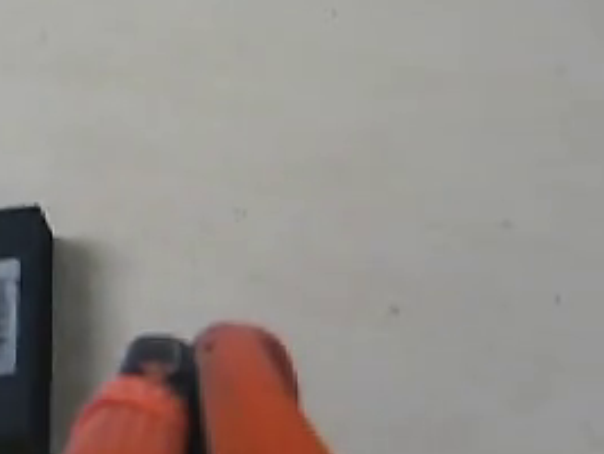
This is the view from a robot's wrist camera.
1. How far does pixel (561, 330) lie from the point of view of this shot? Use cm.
Approximately 38.0cm
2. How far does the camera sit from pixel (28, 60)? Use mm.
Approximately 447mm
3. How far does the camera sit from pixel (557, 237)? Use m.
Approximately 0.395m
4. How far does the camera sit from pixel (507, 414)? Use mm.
Approximately 369mm
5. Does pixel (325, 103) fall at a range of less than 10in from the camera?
Nope
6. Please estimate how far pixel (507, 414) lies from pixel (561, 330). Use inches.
Approximately 1.3in
